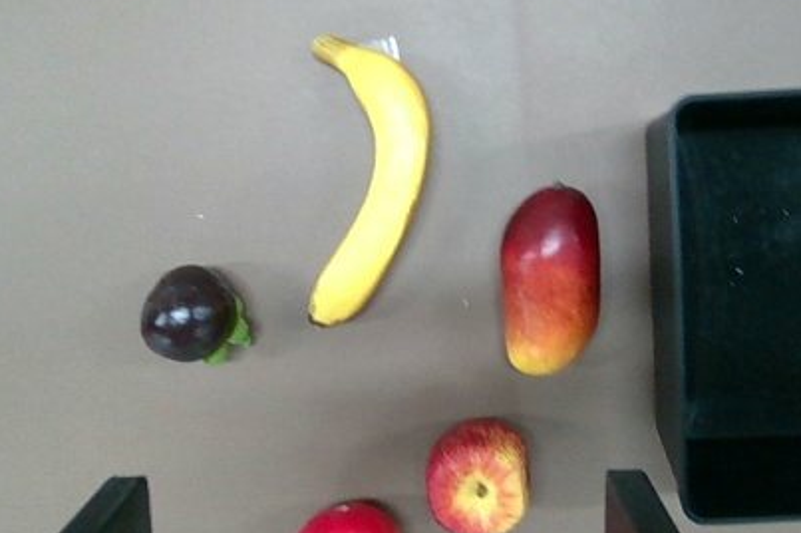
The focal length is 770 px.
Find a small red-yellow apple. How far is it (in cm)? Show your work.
Pixel: (480, 476)
Edge pixels: (426, 478), (529, 478)
Span in the image = 529 − 426 = 103 px
True span ≈ 6.4 cm
Depth = focal length × true span / span in the image = 770 × 6.4 / 103 = 47.8 cm
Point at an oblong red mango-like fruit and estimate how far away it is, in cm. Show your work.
Pixel: (555, 279)
Edge pixels: (546, 188), (555, 371)
Span in the image = √((555 − 546)² + (371 − 188)²) = 183 px
True span ≈ 11.5 cm
Depth = focal length × true span / span in the image = 770 × 11.5 / 183 = 48.4 cm
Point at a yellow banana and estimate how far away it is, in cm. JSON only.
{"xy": [378, 174], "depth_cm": 49.1}
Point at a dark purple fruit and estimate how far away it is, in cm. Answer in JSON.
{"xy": [193, 313], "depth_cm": 47.9}
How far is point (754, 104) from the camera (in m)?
0.437
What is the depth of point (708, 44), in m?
0.505
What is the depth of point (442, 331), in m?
0.529
